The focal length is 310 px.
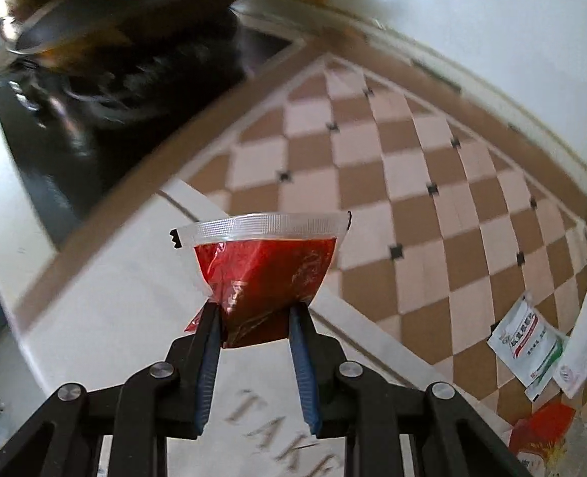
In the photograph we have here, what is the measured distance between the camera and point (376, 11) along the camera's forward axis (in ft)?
1.065

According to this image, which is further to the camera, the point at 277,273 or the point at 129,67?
the point at 129,67

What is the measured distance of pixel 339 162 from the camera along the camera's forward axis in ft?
0.920

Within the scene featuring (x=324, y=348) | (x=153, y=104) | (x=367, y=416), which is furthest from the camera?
(x=153, y=104)

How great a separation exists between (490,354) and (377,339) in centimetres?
10.8

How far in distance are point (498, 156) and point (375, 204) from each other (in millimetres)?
190

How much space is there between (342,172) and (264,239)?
0.602 feet

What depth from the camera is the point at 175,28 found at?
0.710 ft

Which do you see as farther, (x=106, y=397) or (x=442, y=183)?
(x=442, y=183)

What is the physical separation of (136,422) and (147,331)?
17.3cm

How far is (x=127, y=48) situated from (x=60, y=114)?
0.202 meters

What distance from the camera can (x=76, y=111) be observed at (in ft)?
1.022

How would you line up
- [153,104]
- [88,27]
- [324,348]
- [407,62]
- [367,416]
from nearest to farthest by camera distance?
[367,416]
[324,348]
[88,27]
[153,104]
[407,62]

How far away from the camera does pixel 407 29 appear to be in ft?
1.048

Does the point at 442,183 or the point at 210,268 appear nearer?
the point at 210,268

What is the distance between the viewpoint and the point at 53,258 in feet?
0.745

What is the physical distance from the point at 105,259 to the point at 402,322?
0.827 feet

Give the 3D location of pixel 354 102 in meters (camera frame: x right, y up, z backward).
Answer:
(0.073, 0.153, -0.318)

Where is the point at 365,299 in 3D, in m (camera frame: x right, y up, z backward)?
(0.055, -0.046, -0.227)

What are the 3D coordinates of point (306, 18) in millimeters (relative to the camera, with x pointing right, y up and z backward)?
(32, 336, -383)

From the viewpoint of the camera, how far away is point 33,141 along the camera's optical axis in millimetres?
296

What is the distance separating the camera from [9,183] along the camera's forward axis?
0.268 metres

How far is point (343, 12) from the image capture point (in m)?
0.356
